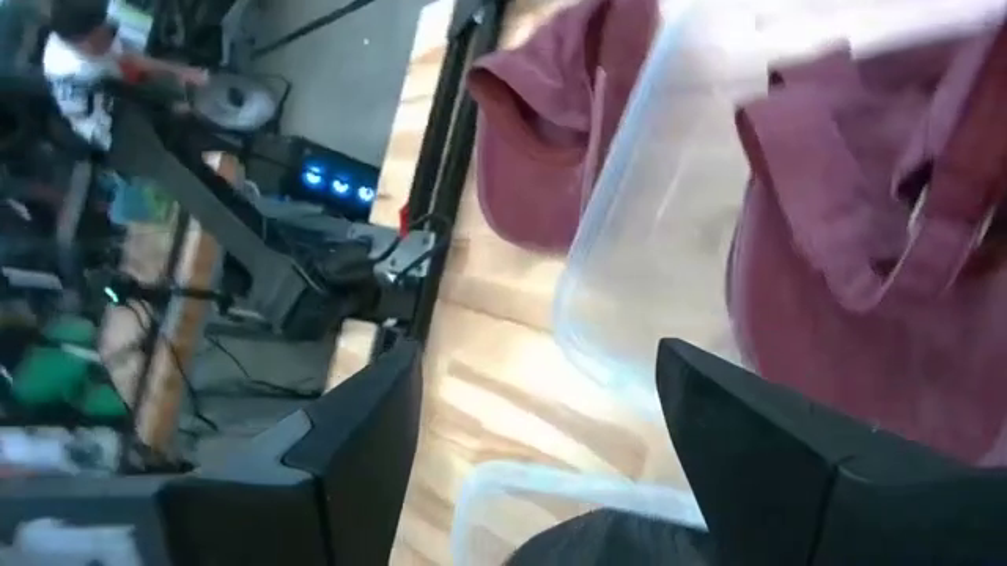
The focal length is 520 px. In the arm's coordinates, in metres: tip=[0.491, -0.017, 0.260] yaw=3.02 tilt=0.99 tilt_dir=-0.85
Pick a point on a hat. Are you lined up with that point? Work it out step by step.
Hat: at (850, 236)
Where the gripper would land if lowered vertically: (883, 391)
Gap right in the image ≈ 0.016 m, after correcting for the viewing angle (in raw pixels, the point is left of the landing spot)
Gap up in the image ≈ 0.066 m
Image right, in the arm's axes = (cos(yaw), sin(yaw)) = (cos(3.02), sin(3.02)) = (-0.993, 0.121)
Image up, in the arm's axes = (-sin(yaw), cos(yaw)) = (-0.121, -0.993)
Move = gap right × image right + gap up × image up = 0.016 × (-0.993, 0.121) + 0.066 × (-0.121, -0.993) = (-0.024, -0.064) m
New position = tip + move = (0.491, -0.017) + (-0.024, -0.064) = (0.467, -0.081) m
Length of the move = √((-0.024)² + (-0.064)²) = 0.068 m
Lined up (within 0.02 m)? 0.068 ≥ 0.02, so no
